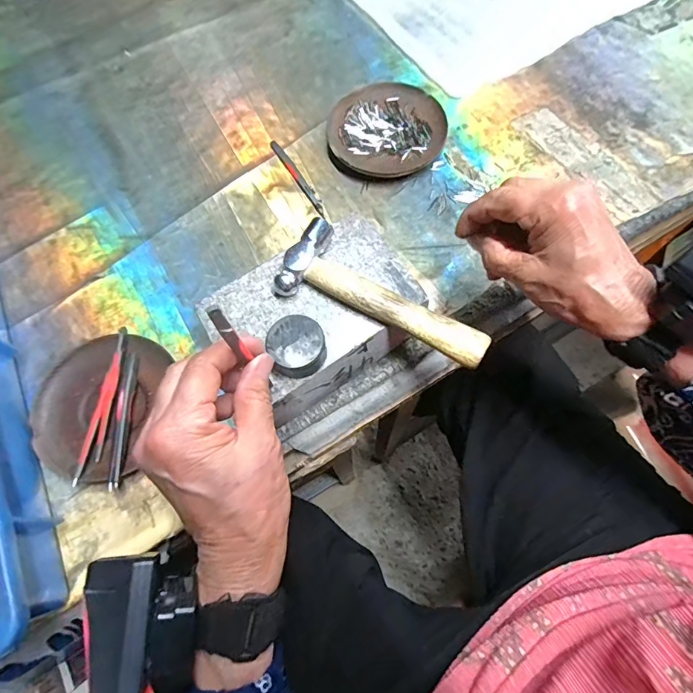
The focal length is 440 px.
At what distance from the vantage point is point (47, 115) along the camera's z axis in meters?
0.474

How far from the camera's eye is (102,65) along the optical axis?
499mm

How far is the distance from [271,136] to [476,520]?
43.3 cm

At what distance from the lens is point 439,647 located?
14.54 inches

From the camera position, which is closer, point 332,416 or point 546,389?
point 332,416

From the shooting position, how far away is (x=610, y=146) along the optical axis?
0.428m

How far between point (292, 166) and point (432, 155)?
13.6cm

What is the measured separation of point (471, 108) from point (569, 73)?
0.384 ft

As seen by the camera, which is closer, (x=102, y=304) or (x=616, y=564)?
(x=616, y=564)

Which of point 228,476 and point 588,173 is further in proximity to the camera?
point 588,173

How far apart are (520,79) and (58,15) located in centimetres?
55.3

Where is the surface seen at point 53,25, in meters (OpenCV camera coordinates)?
(-0.353, -0.387, 0.526)

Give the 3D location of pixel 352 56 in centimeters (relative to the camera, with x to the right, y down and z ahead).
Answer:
(0.7, -32.5, 49.0)

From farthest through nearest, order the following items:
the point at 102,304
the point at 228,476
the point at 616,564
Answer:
the point at 102,304 → the point at 616,564 → the point at 228,476

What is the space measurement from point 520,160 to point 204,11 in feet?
1.375

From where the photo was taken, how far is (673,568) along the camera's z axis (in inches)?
11.65

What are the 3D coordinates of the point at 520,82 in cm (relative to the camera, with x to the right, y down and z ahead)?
(18.7, -28.3, 46.7)

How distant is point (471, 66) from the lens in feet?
1.553

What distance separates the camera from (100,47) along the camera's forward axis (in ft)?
1.672

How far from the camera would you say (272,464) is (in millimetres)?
220

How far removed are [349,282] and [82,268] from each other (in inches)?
10.46

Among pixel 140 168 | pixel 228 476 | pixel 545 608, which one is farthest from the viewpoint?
pixel 140 168

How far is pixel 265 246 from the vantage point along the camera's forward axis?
1.323ft
